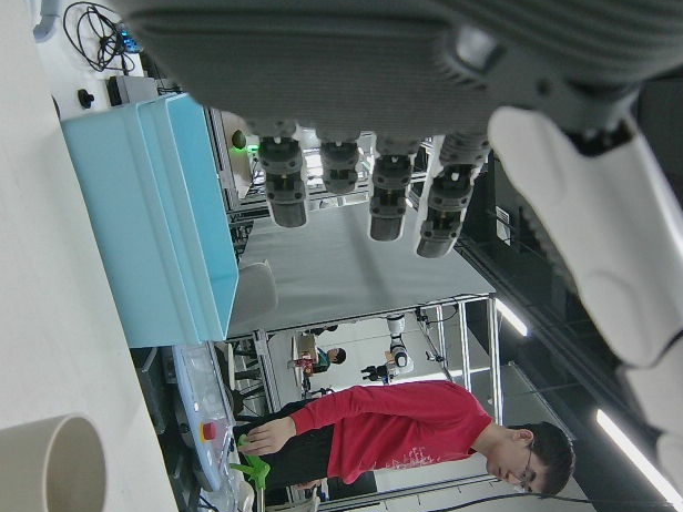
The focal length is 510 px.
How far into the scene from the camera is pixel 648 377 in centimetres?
8.9

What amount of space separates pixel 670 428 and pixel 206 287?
61.6cm

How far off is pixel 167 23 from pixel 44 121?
559mm

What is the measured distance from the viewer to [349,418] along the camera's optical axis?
1.813 metres

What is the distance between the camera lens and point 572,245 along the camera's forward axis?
83 mm

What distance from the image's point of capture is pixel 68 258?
54.4 cm

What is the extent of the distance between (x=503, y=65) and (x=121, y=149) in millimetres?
594

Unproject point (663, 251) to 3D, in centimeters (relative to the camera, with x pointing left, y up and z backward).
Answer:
(-4.8, 0.1, -7.7)

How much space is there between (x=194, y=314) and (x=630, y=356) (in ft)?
2.088

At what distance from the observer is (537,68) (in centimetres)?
6.8

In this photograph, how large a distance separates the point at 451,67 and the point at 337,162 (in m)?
0.120

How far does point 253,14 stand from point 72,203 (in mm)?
580

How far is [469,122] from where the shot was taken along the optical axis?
88mm

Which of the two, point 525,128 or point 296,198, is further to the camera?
point 296,198

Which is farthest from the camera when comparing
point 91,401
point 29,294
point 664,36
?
point 91,401

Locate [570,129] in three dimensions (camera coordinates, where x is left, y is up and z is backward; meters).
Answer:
(-0.032, 0.018, -0.072)

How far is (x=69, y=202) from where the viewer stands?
0.566 meters

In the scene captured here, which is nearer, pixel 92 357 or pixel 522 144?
pixel 522 144

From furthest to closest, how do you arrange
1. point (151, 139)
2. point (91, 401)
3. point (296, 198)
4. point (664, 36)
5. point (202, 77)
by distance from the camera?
1. point (151, 139)
2. point (91, 401)
3. point (296, 198)
4. point (202, 77)
5. point (664, 36)

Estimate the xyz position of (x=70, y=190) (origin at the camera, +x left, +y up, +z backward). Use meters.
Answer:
(0.304, 0.074, -0.573)

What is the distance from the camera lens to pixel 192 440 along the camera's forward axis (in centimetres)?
85.5

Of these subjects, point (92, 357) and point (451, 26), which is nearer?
point (451, 26)

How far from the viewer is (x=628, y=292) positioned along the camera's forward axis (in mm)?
81
